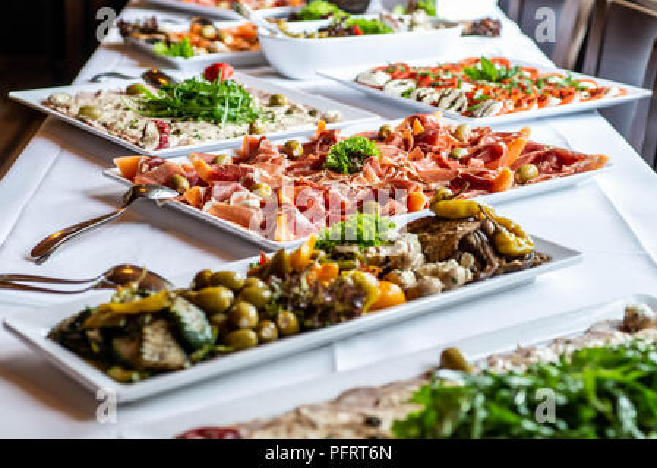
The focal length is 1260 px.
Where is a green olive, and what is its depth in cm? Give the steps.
Location: (214, 299)
Edge pixels: (195, 300), (234, 299)
Span in pixels = √((234 - 195)² + (300 - 299)²) = 39 px
Actual span ≈ 3.0 cm
Depth = focal length × actual span / span in pixels = 1260 × 3.0 / 39 = 96.9 cm
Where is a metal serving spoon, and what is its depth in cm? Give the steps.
Location: (100, 221)
Edge pixels: (31, 255), (167, 187)
Span in pixels = √((167 - 31)² + (255 - 187)²) = 152 px
Actual span ≈ 14.2 cm
Depth = focal length × actual span / span in pixels = 1260 × 14.2 / 152 = 117.7 cm
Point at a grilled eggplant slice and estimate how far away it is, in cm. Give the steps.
Location: (192, 323)
Edge pixels: (176, 299), (205, 345)
Span in pixels = √((205 - 176)² + (345 - 299)²) = 54 px
Actual span ≈ 4.1 cm
Depth = focal length × actual span / span in pixels = 1260 × 4.1 / 54 = 95.7 cm
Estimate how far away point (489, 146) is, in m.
1.443
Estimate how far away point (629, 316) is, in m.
1.002
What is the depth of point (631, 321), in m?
1.000
